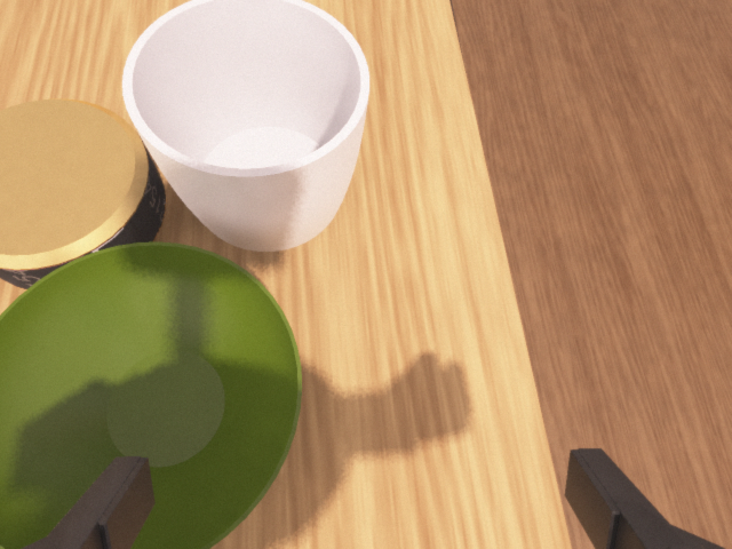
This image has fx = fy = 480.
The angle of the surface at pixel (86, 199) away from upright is 90 degrees.
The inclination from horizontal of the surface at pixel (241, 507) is 65 degrees.
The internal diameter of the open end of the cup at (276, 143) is 0.084m.
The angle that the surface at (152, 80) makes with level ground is 89 degrees.
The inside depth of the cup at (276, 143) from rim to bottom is 0.072m.
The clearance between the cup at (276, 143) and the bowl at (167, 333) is 0.015m.
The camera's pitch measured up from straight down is 23 degrees.
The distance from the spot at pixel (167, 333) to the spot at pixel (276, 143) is 0.113m.
